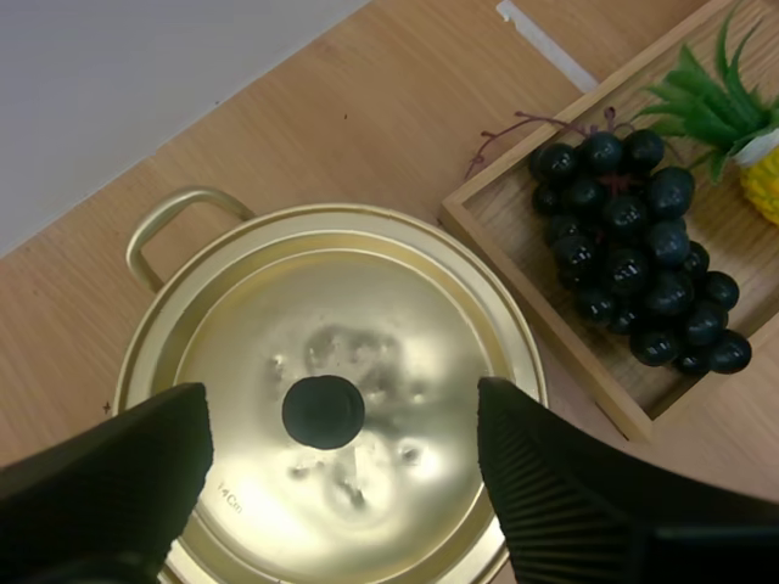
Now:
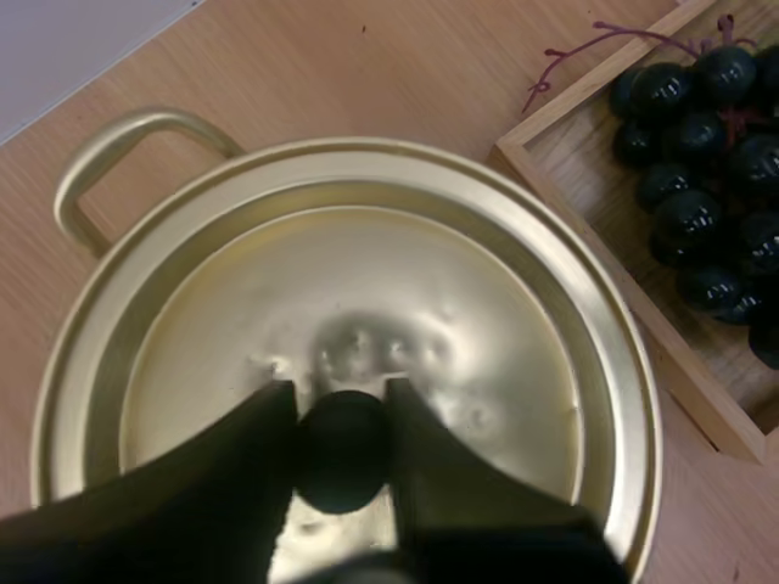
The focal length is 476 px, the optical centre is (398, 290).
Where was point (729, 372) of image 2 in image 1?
[631, 375]
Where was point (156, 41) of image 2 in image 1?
[187, 131]
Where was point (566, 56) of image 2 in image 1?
[496, 137]
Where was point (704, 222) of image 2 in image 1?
[583, 256]
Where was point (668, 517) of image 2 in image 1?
hidden
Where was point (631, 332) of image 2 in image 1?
[521, 334]
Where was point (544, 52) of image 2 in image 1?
[480, 134]
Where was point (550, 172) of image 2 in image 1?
[487, 222]
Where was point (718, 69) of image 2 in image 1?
[596, 148]
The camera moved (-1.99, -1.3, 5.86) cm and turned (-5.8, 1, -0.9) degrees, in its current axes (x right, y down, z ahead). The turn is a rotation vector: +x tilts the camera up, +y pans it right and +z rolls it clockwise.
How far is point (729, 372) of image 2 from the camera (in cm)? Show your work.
Match in image 1: (631, 375)
Lens distortion: small
Corrected for the turn = (631, 375) rotated by (5.8, -1, 0.9) degrees = (617, 329)
Disparity in x = 617 - 729 = -112 px
Pixels from centre = 617 - 398 = 219 px
Depth = (focal length * move right - pixels from centre * move ahead) / disparity = (476 * (-1.99) - 219 * 5.86) / (-112) = (-947.24 - 1283.34) / (-112) = -2230.58 / (-112) = 19.9 cm
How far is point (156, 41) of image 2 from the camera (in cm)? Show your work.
Match in image 1: (187, 131)
Lens distortion: small
Corrected for the turn = (187, 131) rotated by (5.8, -1, 0.9) degrees = (171, 70)
Disparity in y = 70 - 41 = 29 px
Pixels from centre = 70 - 290 = -220 px
Depth = (focal length * move down - pixels from centre * move ahead) / disparity = (476 * (-1.3) - (-220) * 5.86) / 29 = (-618.8 - (-1289.2)) / 29 = 670.4 / 29 = 23.1 cm
